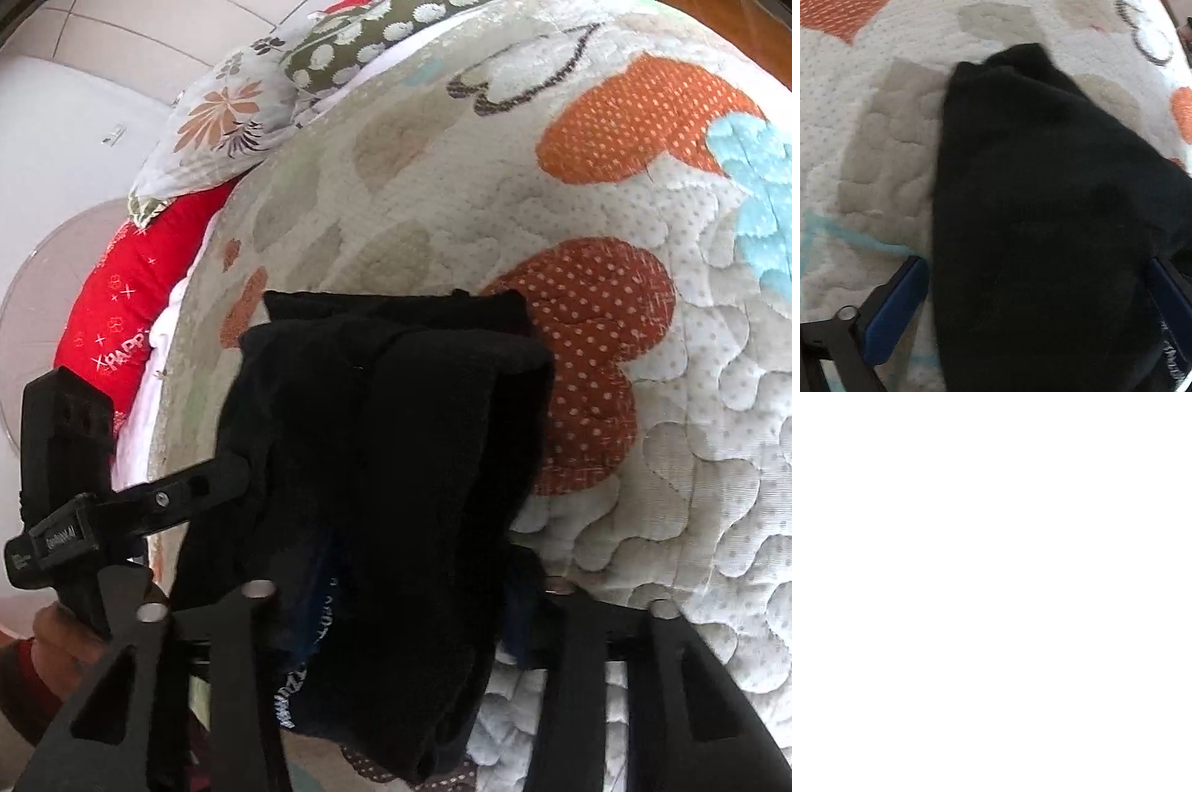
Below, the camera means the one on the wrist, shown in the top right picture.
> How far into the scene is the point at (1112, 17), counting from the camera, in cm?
Looks like 20.2 cm.
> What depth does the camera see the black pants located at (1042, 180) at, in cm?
Looks like 9.9 cm.
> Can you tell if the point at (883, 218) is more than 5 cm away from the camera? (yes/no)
yes
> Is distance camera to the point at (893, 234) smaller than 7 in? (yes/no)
yes
